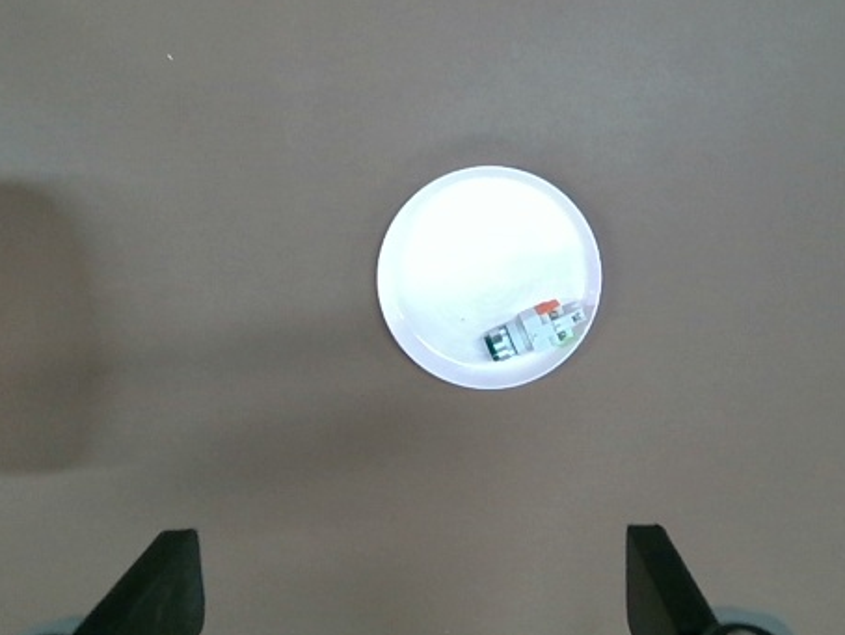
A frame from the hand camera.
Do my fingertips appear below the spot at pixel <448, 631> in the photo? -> no
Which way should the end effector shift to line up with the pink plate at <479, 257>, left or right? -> right
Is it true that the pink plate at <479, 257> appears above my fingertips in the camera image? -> yes
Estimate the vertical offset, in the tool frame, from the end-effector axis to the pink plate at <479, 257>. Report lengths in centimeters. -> 2.6 up
